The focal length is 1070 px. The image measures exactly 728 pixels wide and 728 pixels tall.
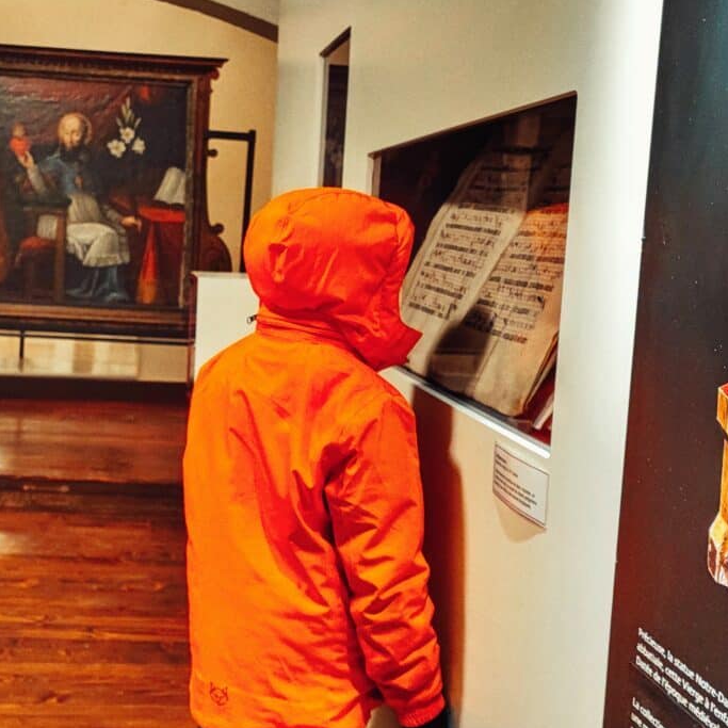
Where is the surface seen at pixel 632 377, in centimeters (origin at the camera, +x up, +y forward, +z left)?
(-1, 109, -28)

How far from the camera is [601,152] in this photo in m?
1.20

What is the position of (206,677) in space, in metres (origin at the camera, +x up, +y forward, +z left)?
(-0.52, 1.81, 0.26)

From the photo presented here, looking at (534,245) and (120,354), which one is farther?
(120,354)

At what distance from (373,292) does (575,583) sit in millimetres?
614

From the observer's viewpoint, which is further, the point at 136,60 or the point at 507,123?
the point at 136,60

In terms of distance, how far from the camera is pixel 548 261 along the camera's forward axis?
1.72 m

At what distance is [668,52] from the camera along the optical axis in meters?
1.01

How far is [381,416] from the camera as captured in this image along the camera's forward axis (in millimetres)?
1639

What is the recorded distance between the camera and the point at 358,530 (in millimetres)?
1638

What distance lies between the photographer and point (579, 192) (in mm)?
1268

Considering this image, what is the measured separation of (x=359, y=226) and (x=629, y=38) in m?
0.61

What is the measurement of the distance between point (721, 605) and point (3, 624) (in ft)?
11.2

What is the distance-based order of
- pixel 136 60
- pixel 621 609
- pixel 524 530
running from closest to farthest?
pixel 621 609
pixel 524 530
pixel 136 60

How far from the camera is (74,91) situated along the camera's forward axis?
5690 millimetres

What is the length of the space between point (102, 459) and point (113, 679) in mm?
2466

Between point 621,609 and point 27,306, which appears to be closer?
point 621,609

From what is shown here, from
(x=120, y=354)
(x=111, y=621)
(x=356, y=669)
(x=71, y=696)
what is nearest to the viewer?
(x=356, y=669)

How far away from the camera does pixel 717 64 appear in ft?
3.01

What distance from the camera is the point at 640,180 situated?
1098 millimetres

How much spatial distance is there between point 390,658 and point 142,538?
11.5 feet

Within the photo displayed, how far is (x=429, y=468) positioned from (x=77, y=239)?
14.0 feet

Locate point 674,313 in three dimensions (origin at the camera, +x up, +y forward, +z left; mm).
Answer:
(47, 989, -290)
